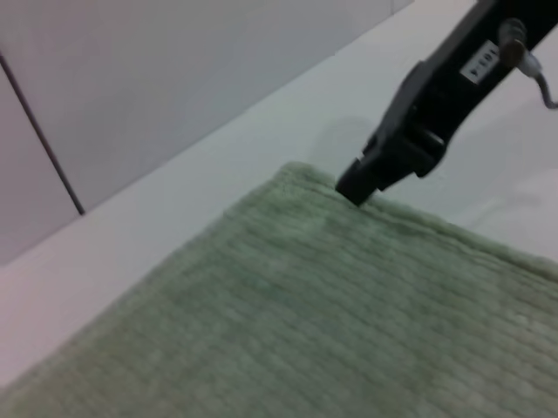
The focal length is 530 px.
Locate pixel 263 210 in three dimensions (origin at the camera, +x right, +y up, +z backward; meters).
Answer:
(-0.006, 0.001, -0.375)

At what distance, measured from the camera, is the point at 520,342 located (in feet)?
0.90

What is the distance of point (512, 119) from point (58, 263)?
358 millimetres

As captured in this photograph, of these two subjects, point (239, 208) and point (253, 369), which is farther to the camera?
point (239, 208)

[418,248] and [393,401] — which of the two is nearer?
[393,401]

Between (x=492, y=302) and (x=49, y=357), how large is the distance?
0.25 metres

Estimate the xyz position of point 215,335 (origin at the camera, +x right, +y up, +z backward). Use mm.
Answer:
(-32, -71, -302)

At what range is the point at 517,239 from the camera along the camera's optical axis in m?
0.33

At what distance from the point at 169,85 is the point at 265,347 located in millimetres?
230

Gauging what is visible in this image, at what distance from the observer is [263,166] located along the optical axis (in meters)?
0.42

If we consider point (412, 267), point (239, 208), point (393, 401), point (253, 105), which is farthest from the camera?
point (253, 105)

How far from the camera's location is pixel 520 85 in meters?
0.45

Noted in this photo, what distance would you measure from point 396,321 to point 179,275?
138 mm

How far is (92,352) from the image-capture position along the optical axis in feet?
1.00

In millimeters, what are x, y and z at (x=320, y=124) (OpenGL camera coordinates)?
(41, 74, -456)

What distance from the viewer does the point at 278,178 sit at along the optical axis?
0.40 metres

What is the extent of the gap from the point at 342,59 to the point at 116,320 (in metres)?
0.35

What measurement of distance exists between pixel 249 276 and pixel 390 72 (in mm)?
274

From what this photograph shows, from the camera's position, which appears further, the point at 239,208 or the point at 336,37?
the point at 336,37

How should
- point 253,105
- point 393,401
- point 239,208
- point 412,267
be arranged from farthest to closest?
point 253,105 → point 239,208 → point 412,267 → point 393,401

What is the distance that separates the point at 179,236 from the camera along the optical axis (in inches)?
14.79

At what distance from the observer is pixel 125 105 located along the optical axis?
401mm

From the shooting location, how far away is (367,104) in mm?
468
